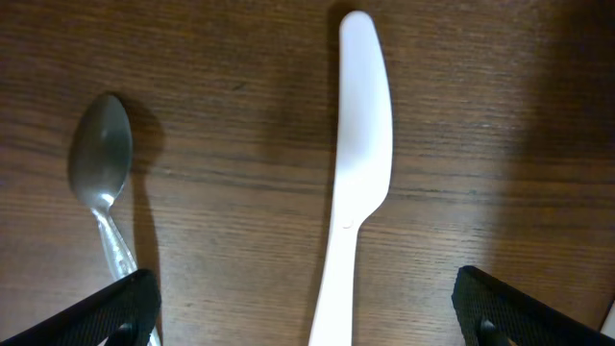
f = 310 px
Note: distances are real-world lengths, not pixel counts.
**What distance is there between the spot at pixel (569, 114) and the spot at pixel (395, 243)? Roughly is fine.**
84 millimetres

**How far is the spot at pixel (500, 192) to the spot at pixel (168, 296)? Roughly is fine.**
159 millimetres

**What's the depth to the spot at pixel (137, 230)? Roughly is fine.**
140 millimetres

